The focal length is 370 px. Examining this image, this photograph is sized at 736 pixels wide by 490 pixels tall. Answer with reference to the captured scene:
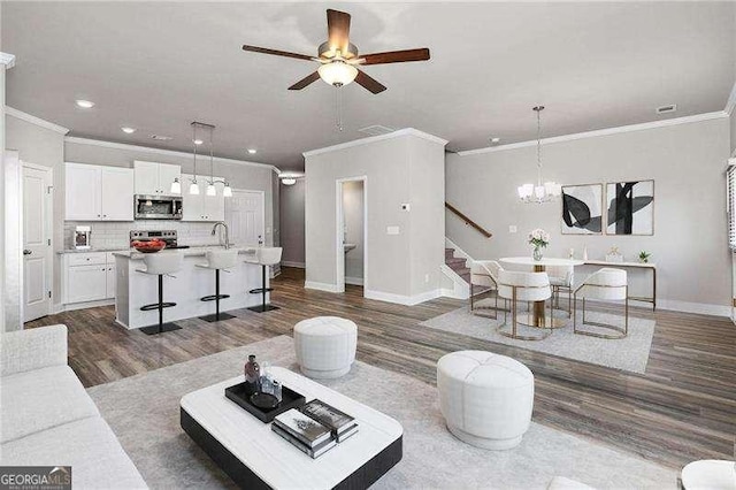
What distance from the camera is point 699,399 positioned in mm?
2750

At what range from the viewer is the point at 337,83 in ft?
8.95

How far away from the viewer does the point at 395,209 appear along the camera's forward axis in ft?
20.7

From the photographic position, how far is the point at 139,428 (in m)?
2.39

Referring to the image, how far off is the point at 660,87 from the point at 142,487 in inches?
226

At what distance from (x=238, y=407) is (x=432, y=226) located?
515 centimetres

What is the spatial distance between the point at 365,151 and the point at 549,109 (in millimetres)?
3024

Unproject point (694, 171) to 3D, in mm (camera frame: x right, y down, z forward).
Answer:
(4761, -1066, 5406)

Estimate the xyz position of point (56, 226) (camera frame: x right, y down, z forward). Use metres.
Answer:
(-4.87, -0.30, 5.79)

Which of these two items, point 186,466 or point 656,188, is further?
point 656,188

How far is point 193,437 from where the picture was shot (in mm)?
1928

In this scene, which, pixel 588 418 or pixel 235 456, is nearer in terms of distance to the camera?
pixel 235 456

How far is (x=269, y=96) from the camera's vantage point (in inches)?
175

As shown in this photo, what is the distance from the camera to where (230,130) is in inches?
234

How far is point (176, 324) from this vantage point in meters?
4.88

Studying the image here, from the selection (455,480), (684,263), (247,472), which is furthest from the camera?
(684,263)

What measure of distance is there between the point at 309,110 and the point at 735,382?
518cm

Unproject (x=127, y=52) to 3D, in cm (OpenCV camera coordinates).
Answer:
(-217, -173, 333)

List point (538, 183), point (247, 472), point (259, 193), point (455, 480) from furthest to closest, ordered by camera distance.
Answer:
point (259, 193) > point (538, 183) > point (455, 480) > point (247, 472)

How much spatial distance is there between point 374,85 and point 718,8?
101 inches

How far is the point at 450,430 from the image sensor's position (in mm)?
2328

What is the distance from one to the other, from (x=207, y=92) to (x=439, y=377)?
401 cm
